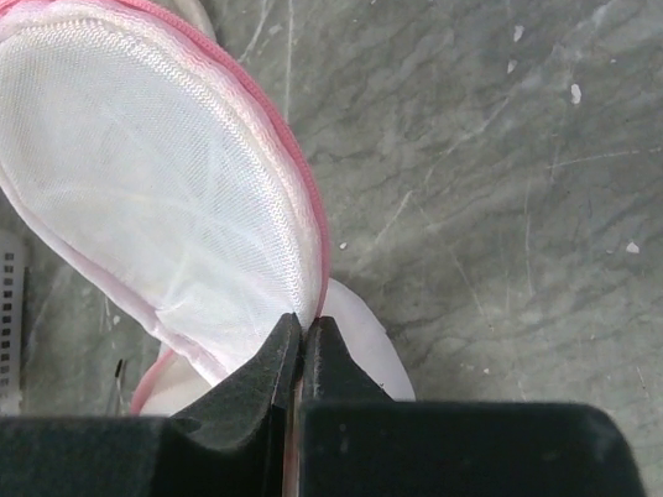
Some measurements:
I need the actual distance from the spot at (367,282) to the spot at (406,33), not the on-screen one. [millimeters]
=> 126 mm
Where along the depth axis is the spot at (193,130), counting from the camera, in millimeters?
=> 129 mm
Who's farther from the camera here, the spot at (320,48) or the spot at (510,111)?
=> The spot at (320,48)
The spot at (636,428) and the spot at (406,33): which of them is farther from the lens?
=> The spot at (406,33)
